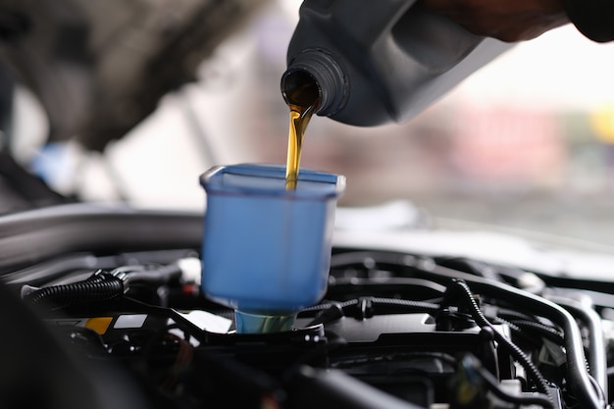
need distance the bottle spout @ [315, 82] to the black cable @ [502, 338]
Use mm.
238 millimetres
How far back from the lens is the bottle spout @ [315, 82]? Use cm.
77.0 centimetres
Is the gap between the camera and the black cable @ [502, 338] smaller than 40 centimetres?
nope
